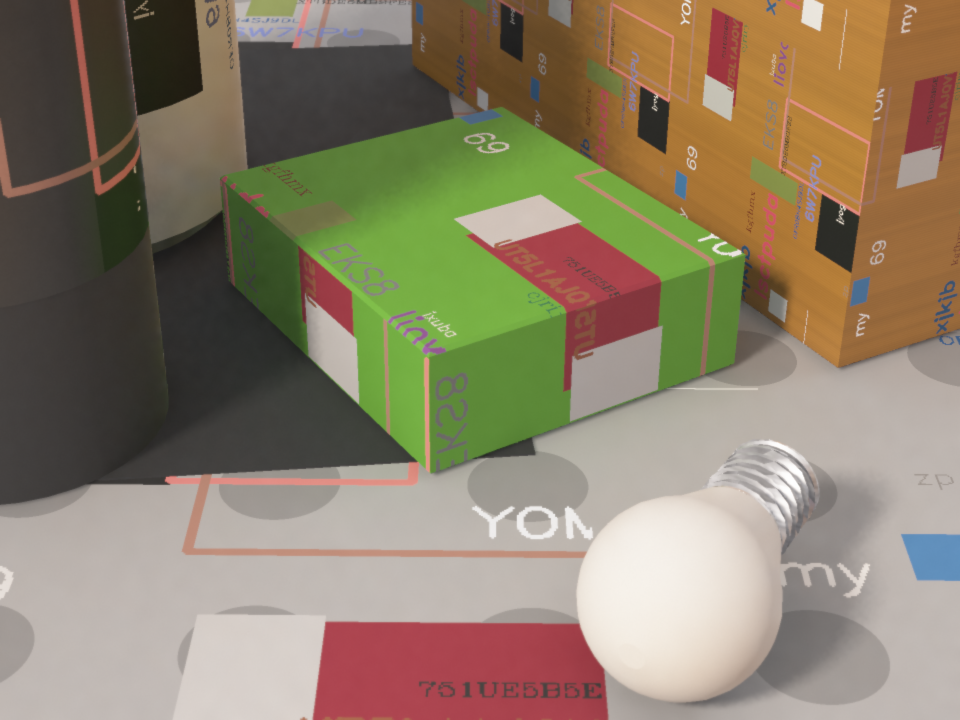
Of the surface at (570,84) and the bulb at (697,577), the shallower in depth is the bulb at (697,577).
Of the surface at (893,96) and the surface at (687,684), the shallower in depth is the surface at (687,684).
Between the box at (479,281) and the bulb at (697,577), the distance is 3.7 in.
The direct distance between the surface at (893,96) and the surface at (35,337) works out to 6.4 in.
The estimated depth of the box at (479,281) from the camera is 12.0 in.
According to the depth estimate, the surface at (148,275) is 11.7 in from the camera.
